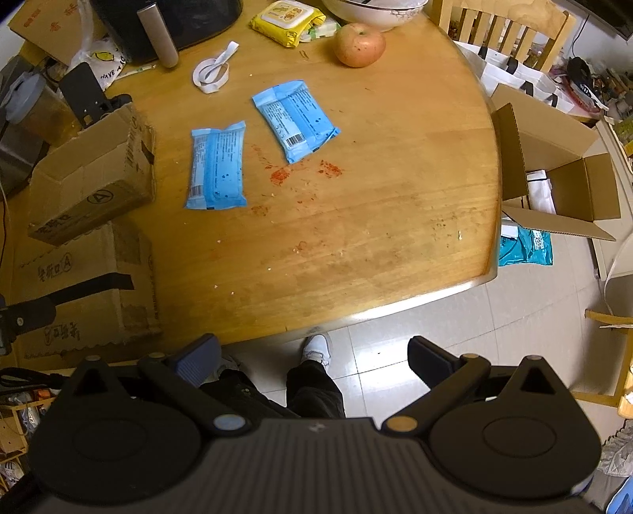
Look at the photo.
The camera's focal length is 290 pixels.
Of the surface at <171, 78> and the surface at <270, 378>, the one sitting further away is the surface at <270, 378>.
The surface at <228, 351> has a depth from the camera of 320 mm.
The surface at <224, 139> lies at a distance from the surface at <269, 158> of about 63 mm.
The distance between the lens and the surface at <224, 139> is 322 mm.
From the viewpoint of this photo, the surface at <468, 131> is 336 mm away.
